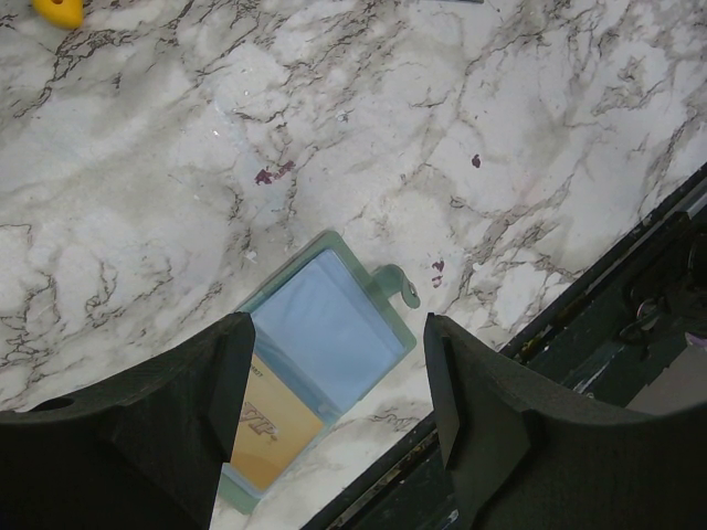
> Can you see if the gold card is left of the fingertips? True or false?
true
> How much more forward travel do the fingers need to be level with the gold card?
0.016m or so.
